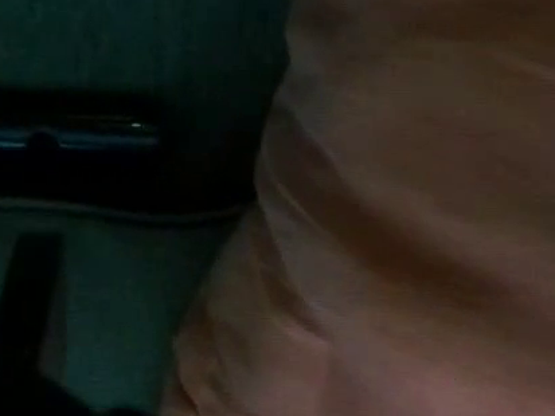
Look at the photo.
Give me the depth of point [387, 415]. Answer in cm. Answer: roughly 35.1 centimeters
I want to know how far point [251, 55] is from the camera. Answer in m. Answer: roughly 0.513 meters
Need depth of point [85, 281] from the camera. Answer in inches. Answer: roughly 18.6 inches
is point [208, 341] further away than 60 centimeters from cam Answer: no
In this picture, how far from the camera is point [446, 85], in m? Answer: roughly 0.338 meters
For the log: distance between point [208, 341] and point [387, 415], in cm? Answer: roughly 8.7 centimeters
